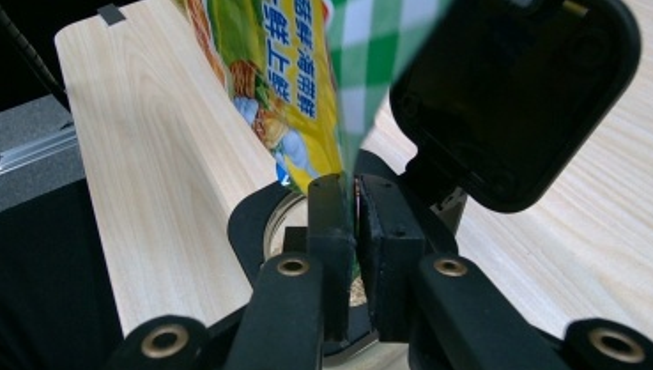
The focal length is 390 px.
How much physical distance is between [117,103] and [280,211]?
0.260m

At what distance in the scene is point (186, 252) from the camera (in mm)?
242

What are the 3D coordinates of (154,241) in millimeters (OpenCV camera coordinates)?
(-113, 37, 248)

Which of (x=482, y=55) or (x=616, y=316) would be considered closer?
(x=482, y=55)

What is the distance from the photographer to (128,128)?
12.48 inches

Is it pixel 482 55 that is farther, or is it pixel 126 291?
pixel 126 291

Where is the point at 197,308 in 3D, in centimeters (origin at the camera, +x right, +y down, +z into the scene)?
(-7.5, 7.1, 21.9)

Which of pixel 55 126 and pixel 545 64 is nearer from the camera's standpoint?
pixel 545 64

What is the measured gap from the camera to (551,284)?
0.215 m

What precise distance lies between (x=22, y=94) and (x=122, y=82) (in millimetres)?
1206

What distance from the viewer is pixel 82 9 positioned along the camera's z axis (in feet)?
3.469

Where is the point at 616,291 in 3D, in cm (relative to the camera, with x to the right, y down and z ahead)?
(15.7, 5.7, 21.1)

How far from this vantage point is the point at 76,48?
1.304 feet

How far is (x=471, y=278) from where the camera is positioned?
0.069m

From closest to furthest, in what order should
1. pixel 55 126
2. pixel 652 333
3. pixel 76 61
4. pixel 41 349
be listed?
pixel 652 333
pixel 41 349
pixel 76 61
pixel 55 126

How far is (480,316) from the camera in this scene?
5.9 centimetres

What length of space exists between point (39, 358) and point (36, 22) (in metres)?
1.106

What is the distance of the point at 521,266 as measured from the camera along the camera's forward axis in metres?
0.222

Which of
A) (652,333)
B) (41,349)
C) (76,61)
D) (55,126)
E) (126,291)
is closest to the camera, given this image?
(652,333)

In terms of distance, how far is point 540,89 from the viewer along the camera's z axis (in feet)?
0.361

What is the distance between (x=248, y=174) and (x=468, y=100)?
0.180 metres

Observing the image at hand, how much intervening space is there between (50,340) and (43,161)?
109.5 cm

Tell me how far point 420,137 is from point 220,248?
0.485ft
